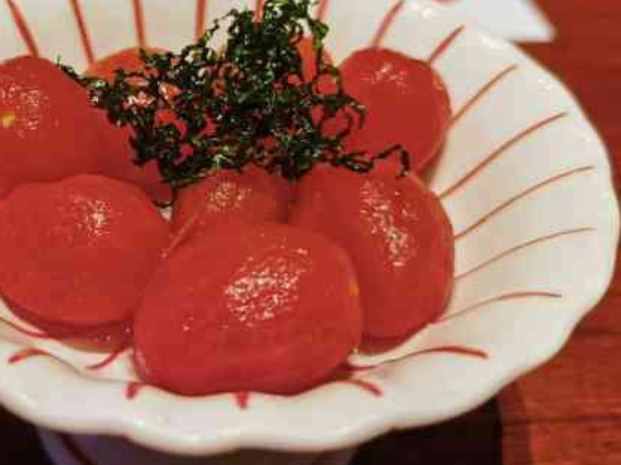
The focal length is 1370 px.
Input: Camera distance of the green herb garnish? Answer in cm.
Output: It's 22.6 cm away.
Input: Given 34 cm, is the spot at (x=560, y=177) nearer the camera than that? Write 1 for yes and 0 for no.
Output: 1
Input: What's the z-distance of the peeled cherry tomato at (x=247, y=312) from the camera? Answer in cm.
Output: Its depth is about 20.3 cm.
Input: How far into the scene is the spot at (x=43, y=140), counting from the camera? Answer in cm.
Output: Close to 23.2 cm.
